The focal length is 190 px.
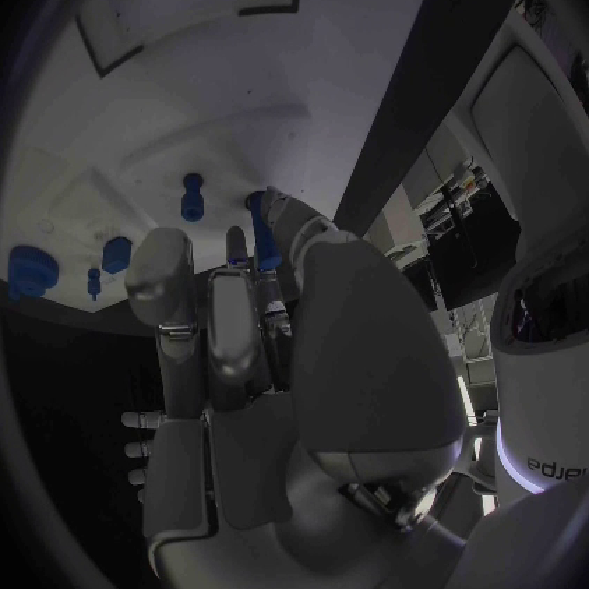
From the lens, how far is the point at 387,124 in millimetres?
107

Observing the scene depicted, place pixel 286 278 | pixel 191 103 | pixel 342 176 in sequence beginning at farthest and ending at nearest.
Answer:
pixel 286 278, pixel 342 176, pixel 191 103

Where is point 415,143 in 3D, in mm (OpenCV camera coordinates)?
(111, -112, 129)

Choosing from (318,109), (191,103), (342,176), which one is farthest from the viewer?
(342,176)

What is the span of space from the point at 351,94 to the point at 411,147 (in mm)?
96

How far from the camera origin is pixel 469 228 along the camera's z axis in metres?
0.703

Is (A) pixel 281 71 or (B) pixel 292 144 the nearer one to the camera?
(A) pixel 281 71

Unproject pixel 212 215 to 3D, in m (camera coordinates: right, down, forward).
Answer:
(-0.064, -0.049, 0.135)

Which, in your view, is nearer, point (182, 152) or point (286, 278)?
point (182, 152)

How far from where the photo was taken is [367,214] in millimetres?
238

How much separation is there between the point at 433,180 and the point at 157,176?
109.4 centimetres

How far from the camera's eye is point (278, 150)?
0.102 m

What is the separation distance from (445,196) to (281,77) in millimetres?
1121

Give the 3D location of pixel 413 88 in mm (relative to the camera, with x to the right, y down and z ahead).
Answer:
(79, -110, 79)

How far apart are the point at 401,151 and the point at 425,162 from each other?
0.950m

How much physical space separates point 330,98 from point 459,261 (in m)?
1.144

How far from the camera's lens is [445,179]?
0.658 meters

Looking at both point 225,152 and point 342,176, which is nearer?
point 225,152

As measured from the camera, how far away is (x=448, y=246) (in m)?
0.853

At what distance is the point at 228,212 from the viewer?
13.9 cm

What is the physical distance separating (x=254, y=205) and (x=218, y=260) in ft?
0.355

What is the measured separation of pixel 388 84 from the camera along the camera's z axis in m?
0.077

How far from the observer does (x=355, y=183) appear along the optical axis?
0.167m
